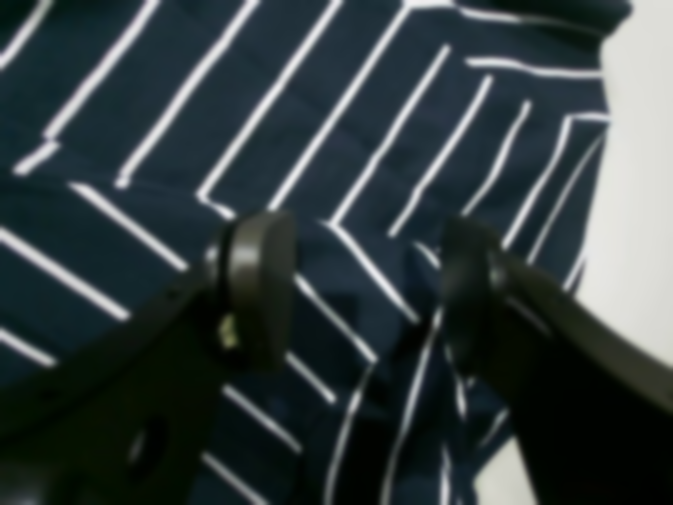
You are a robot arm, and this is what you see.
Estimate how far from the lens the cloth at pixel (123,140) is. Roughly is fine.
~16 cm

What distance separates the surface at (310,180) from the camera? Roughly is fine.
~18 cm

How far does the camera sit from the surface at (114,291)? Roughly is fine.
~16 cm

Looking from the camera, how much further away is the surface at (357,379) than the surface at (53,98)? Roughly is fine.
~3 cm

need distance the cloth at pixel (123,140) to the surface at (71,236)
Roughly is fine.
~4 cm

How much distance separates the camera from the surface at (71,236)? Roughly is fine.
~15 cm

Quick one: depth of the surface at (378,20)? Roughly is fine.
~18 cm

